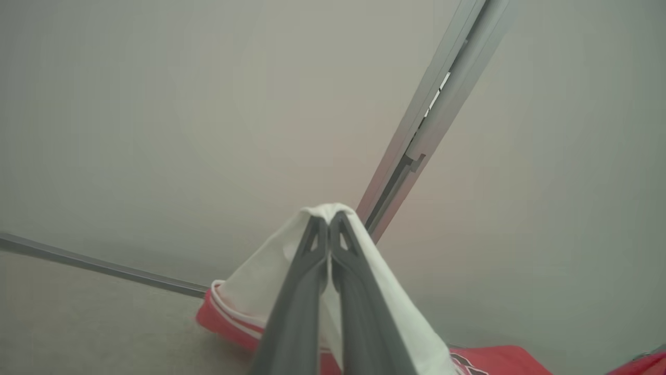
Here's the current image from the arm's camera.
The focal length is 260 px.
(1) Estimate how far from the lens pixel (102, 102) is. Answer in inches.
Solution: about 13 in
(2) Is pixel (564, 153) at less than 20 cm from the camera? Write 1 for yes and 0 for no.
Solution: 0
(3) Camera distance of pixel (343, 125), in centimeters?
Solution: about 37 cm
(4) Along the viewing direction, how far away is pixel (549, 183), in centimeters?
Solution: about 43 cm
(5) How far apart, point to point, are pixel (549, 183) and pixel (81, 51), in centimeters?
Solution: about 73 cm
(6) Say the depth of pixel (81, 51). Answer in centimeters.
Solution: about 30 cm
